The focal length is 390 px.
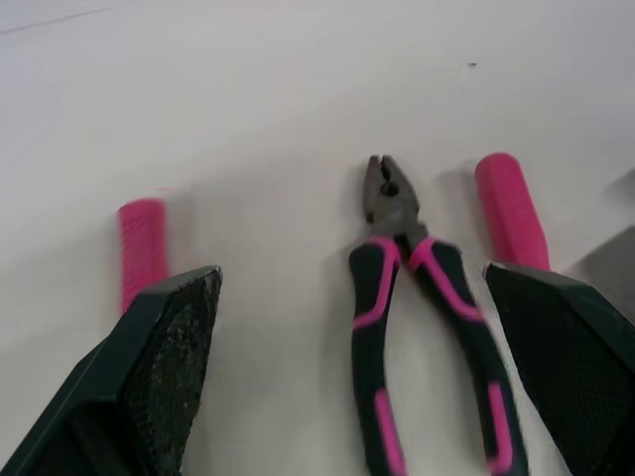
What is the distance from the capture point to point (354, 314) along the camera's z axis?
0.536 feet

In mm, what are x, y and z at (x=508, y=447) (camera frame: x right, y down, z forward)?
(62, 72, 131)

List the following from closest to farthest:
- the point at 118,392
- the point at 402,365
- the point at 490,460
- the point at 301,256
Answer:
the point at 118,392 < the point at 490,460 < the point at 402,365 < the point at 301,256

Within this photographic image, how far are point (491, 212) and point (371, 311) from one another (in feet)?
0.28

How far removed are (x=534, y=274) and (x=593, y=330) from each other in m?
0.02

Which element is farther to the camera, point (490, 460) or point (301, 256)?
point (301, 256)

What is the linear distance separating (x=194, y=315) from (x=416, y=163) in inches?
6.77

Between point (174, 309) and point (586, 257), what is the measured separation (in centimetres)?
19.1

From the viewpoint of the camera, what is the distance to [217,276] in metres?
0.10

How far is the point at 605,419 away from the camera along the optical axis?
0.06 metres

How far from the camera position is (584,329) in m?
0.07

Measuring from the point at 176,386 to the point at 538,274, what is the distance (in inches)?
3.07

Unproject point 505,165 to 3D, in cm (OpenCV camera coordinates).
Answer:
(9.5, -3.6, 20.7)

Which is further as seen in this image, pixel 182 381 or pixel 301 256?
pixel 301 256

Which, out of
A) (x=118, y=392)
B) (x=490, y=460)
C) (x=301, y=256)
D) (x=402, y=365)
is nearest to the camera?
(x=118, y=392)

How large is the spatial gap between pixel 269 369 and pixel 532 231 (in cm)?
13.4

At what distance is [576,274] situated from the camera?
0.18m

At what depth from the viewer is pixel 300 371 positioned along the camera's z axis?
0.15 meters

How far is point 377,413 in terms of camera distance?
13.6 cm

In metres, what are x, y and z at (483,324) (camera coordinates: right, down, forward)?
(0.063, 0.036, 0.156)

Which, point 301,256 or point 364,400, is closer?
point 364,400

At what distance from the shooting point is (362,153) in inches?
9.05

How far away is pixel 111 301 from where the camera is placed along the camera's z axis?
0.17 metres
